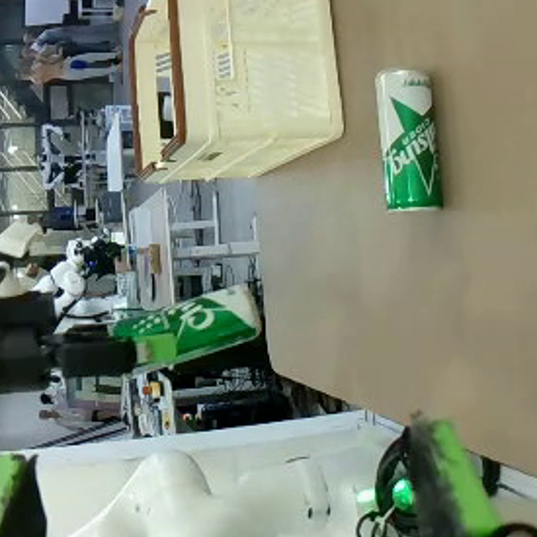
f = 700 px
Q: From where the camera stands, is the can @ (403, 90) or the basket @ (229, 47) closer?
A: can
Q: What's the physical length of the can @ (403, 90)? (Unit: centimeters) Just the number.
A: 12.9
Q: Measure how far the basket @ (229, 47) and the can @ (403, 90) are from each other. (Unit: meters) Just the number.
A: 0.253
